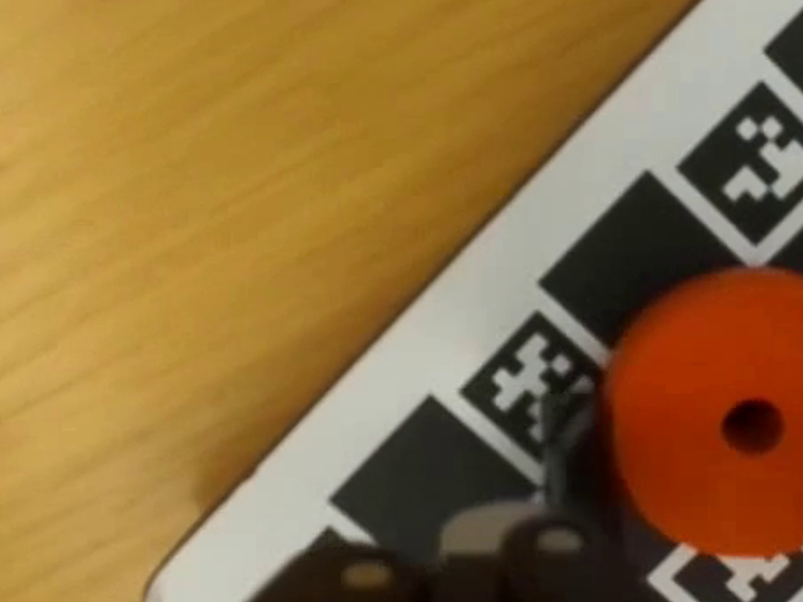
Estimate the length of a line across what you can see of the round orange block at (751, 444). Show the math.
Physical span: about 3.6 cm
Endpoints: (751, 269), (751, 555)
Span in pixels = 555 - 269 = 286 px
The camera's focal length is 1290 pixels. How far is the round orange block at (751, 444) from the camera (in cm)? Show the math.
Depth = focal length * physical span / span in pixels = 1290 * 3.6 / 286 = 16.2 cm
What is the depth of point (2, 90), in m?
0.170
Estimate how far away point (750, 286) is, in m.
0.159
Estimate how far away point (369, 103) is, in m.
0.172
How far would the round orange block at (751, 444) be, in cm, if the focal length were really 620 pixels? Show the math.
Depth = focal length * physical span / span in pixels = 620 * 3.6 / 286 = 7.8 cm
